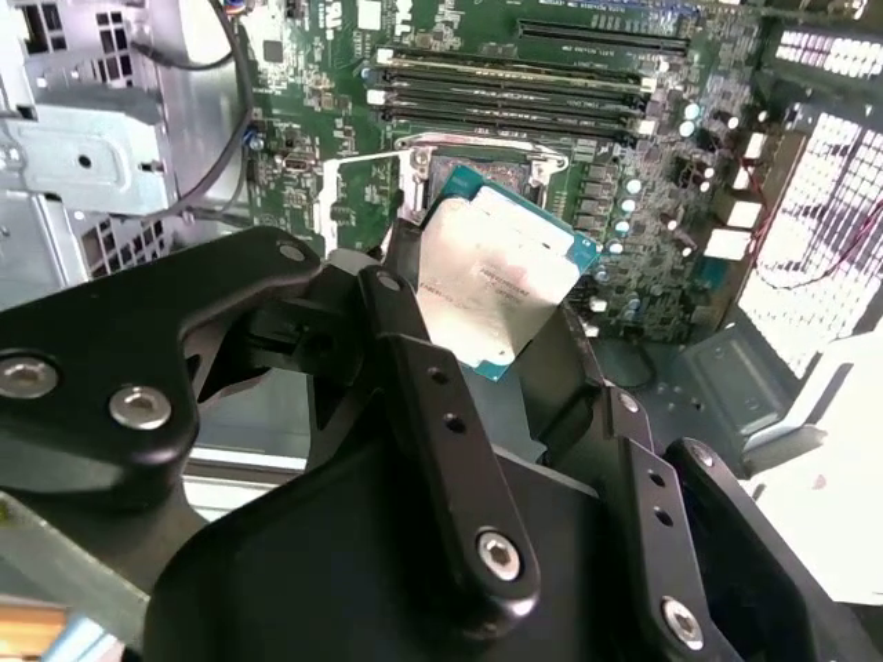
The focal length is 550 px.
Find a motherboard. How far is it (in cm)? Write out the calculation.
Location: (602, 109)
Edges: (249, 171), (738, 171)
Apparent span = 738 - 249 = 489 px
Physical span ≈ 29.0 cm
Depth = focal length × physical span / apparent span = 550 × 29.0 / 489 = 32.6 cm
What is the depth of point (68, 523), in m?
0.060
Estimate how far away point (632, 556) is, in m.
0.077
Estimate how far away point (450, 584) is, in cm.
6.1
